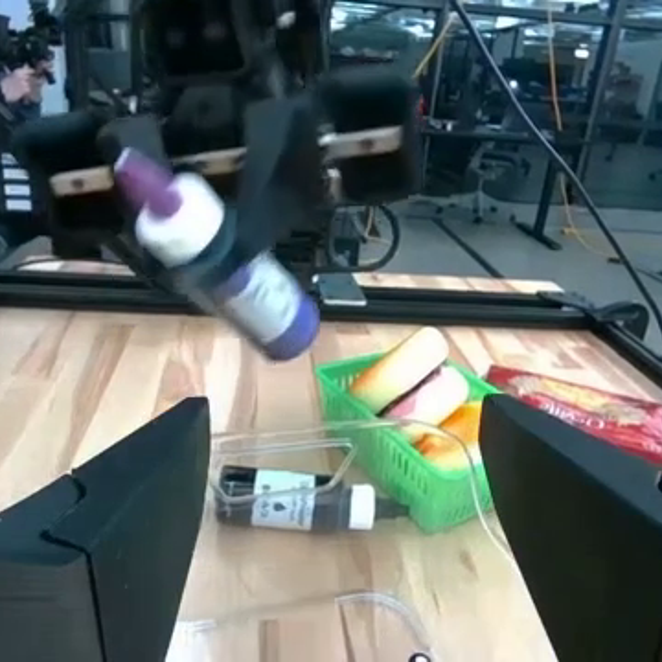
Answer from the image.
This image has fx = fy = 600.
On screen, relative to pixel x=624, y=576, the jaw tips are higher.
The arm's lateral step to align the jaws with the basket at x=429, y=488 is 6.8 cm to the right.
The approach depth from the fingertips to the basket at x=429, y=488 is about 21.7 cm.
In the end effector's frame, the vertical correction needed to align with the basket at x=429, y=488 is 17.0 cm down.
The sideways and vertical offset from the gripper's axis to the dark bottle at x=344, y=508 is 1.5 cm to the right and 17.7 cm down.
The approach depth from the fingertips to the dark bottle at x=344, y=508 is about 20.6 cm.
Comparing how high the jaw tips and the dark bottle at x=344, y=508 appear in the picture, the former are higher.
